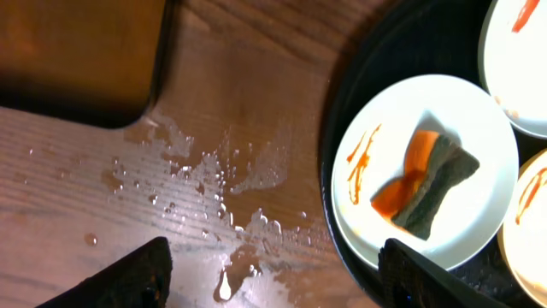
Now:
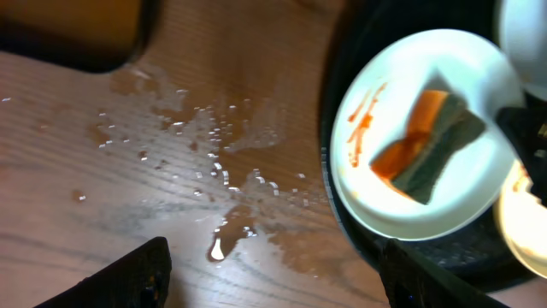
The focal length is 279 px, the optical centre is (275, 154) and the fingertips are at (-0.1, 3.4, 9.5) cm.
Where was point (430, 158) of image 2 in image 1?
[427, 195]
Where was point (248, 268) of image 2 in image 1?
[254, 307]
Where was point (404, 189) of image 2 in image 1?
[404, 225]
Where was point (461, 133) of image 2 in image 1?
[454, 170]
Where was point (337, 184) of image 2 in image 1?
[338, 221]
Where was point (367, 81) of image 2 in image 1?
[363, 123]
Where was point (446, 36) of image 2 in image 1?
[436, 82]
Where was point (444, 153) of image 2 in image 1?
[439, 189]
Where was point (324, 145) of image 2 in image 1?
[324, 185]
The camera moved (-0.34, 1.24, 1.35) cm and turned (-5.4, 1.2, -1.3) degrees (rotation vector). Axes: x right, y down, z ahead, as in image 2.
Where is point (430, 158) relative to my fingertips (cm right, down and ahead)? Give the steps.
Same point in image 1: (427, 195)
Lens distortion: small
Without the rotation = (427, 195) rotated by (5.4, -1.2, 1.3) degrees = (417, 171)
Disparity in x = 417 − 430 = -13 px
Pixels from centre = 417 − 275 = 142 px
Depth = (focal length × move right − pixels from centre × move ahead) / disparity = (279 × (-0.34) − 142 × 1.35) / (-13) = (-94.86 − 191.7) / (-13) = -286.56 / (-13) = 22.0 cm
Right of the camera = (x − centre x) × depth / focal length = (430 − 275) × 22.0 / 279 = 12.2 cm
Down from the camera = (y − centre y) × depth / focal length = (158 − 154) × 22.0 / 279 = 0.3 cm
From the fingertips = (right, down, depth) − fingertips = (12.2, 0.3, 22.0) − (-0.1, 3.4, 9.5) = (12.3, -3.1, 12.5) cm
Between the fingers? no
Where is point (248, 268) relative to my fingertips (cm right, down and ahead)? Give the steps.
Same point in image 1: (254, 307)
Lens distortion: small
Without the rotation = (254, 307) rotated by (5.4, -1.2, 1.3) degrees = (246, 274)
Disparity in y = 274 − 268 = 6 px, too small to triangulate
Depth by eye ≈ 26.3 cm
Right of the camera = (x − centre x) × depth / focal length = (248 − 275) × 26.3 / 279 = -2.5 cm
Down from the camera = (y − centre y) × depth / focal length = (268 − 154) × 26.3 / 279 = 10.7 cm
From the fingertips = (right, down, depth) − fingertips = (-2.5, 10.7, 26.3) − (-0.1, 3.4, 9.5) = (-2.4, 7.3, 16.8) cm
Between the fingers? no
